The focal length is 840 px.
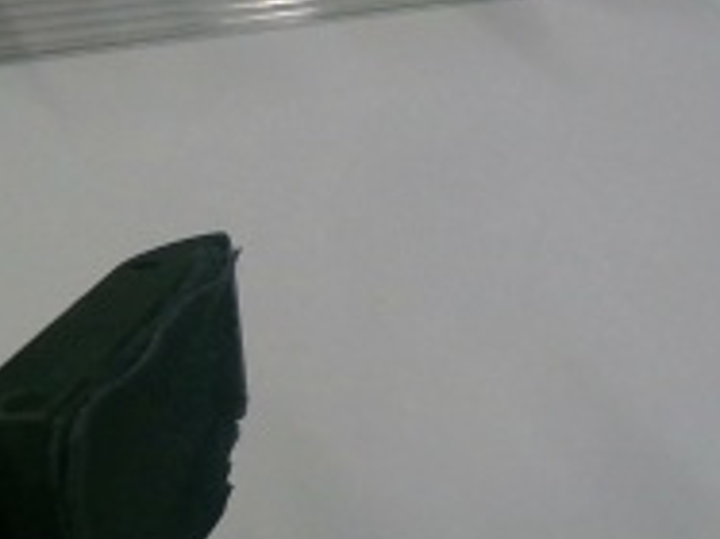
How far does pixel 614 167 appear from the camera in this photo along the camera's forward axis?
0.28 meters

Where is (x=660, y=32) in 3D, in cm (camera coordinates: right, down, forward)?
(13.9, -11.0, 36.6)

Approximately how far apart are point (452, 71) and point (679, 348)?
0.488ft

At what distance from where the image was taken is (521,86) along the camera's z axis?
0.32 metres

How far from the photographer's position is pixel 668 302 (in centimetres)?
23.7

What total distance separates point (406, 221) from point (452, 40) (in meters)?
0.12

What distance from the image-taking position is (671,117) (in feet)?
1.02

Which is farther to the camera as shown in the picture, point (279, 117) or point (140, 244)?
point (279, 117)

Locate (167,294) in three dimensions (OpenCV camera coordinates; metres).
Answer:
(-0.017, 0.002, 0.081)

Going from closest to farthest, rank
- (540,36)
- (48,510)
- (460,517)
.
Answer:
(48,510)
(460,517)
(540,36)

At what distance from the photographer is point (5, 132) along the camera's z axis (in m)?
0.27

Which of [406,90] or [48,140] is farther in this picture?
[406,90]

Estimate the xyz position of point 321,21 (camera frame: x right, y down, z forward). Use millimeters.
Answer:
(-14, -100, 339)

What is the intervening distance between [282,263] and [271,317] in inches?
0.81

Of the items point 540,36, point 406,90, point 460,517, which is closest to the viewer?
point 460,517

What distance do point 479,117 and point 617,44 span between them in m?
0.10

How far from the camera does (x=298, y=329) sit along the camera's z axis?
0.22 meters

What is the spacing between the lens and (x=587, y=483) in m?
0.19

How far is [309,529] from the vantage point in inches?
7.12

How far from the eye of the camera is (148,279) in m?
0.09

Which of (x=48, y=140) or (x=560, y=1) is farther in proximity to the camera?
(x=560, y=1)

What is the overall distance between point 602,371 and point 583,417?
0.057 ft
